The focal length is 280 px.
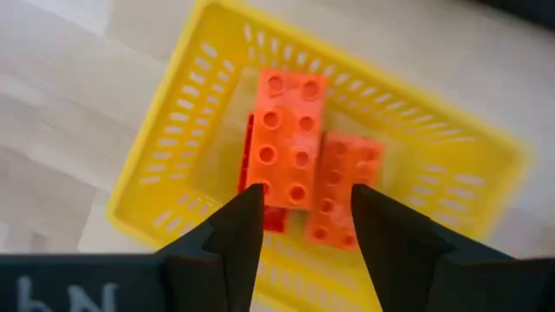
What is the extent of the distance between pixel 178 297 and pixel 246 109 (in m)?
0.139

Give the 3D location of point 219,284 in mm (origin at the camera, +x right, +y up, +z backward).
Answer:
(-12, -28, -60)

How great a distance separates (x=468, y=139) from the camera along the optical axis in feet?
0.432

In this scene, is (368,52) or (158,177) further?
(368,52)

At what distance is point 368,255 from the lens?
85 millimetres

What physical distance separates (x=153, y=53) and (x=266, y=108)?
98 millimetres

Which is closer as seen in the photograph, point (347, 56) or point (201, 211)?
point (347, 56)

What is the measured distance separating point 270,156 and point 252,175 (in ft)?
0.038

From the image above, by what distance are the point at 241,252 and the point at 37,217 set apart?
180 millimetres

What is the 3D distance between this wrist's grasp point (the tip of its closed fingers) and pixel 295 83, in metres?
0.051

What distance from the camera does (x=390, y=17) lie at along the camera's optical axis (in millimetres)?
167

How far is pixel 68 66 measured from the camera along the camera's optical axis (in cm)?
17.5

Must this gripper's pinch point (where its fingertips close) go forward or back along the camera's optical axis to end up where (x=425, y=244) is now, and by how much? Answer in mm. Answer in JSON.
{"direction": "back", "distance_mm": 45}

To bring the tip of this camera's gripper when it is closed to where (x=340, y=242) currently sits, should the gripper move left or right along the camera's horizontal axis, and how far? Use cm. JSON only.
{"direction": "right", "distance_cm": 2.0}

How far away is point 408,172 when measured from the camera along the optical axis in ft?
0.528

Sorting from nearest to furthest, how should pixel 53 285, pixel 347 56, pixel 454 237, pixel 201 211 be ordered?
pixel 53 285
pixel 454 237
pixel 347 56
pixel 201 211

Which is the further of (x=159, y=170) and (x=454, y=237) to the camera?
(x=159, y=170)

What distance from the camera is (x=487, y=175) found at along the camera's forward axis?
0.123 metres

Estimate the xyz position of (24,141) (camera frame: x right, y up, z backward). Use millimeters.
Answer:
(-162, 8, -180)

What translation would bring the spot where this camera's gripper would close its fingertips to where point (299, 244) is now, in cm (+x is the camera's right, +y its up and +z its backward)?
(0.3, -3.6, -5.7)

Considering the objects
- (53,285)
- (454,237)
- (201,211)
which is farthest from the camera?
(201,211)

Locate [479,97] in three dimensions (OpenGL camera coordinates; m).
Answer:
(0.123, 0.034, -0.169)

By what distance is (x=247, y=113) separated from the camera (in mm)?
171

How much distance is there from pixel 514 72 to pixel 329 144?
13.0 centimetres

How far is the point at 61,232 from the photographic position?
18.2cm

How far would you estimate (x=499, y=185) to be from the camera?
116 mm

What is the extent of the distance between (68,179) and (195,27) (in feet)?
0.455
